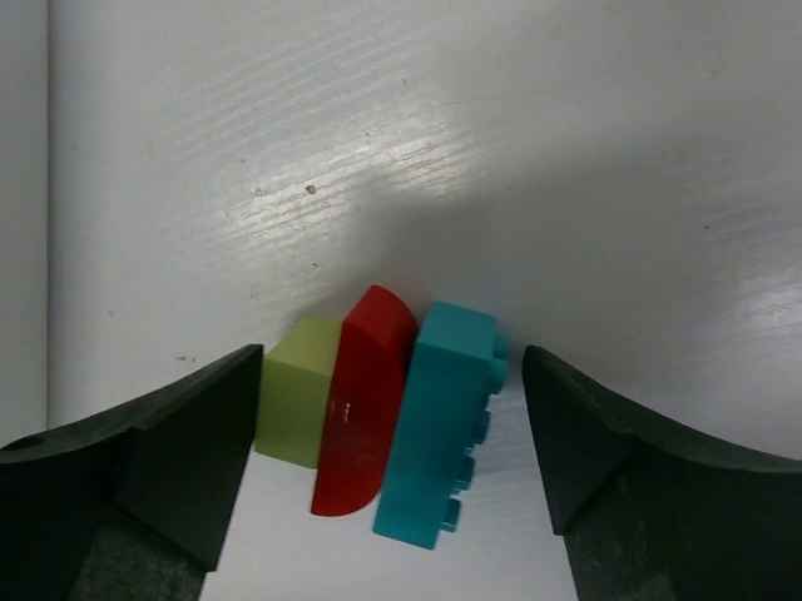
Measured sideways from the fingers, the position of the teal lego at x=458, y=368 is 1.7 centimetres right.
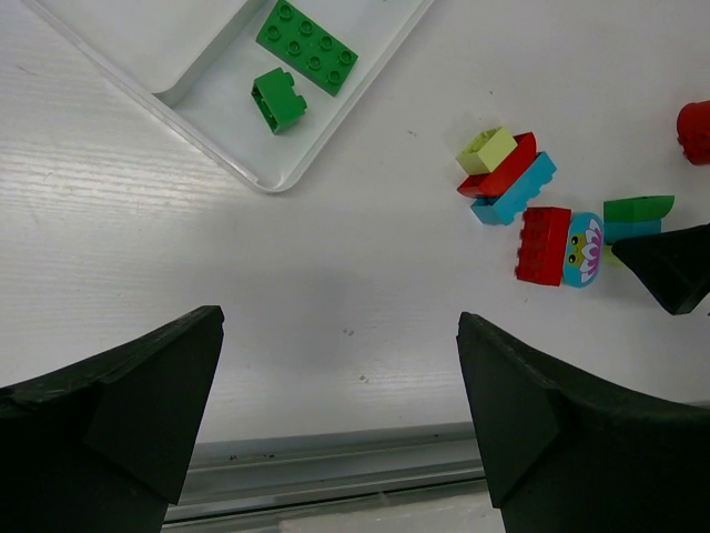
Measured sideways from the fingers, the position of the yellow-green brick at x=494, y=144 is 10.8 centimetres right.
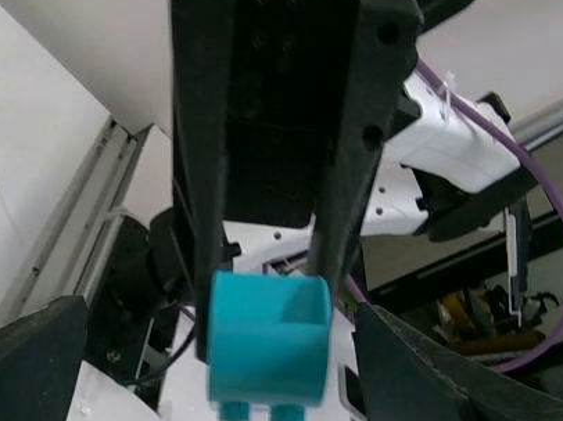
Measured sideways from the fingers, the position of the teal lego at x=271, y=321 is 1.5 centimetres right.
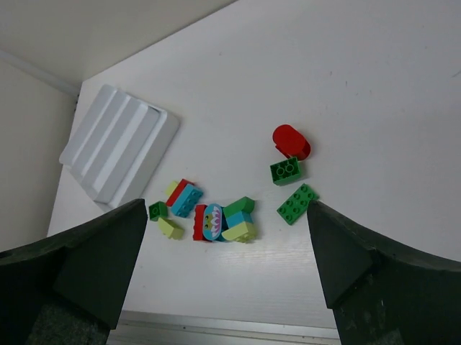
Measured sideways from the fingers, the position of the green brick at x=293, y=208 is 9.3 centimetres right.
